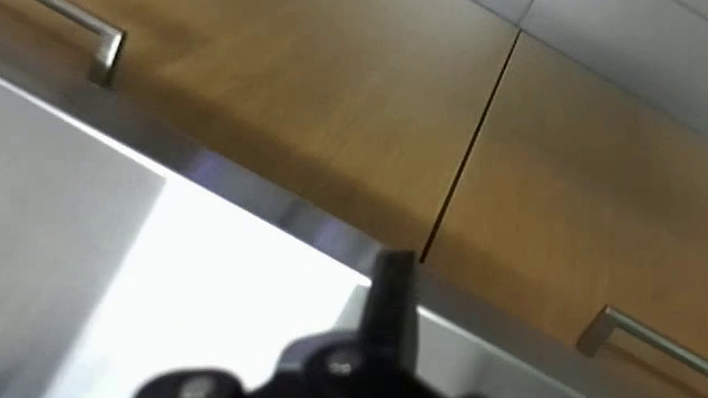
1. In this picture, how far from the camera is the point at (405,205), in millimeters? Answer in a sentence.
The depth of the point at (405,205) is 528 millimeters.
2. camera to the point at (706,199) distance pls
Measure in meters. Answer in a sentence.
In camera coordinates, the point at (706,199) has a depth of 0.826 meters.
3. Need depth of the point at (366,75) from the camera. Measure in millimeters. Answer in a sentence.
The range from the camera to the point at (366,75) is 693 millimeters.
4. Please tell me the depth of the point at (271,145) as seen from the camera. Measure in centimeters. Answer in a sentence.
In this image, the depth of the point at (271,145) is roughly 52.0 centimeters.
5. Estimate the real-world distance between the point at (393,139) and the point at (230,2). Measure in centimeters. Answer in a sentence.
Taking depth into account, the point at (393,139) and the point at (230,2) are 19.5 centimeters apart.
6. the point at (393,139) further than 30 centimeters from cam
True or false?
True
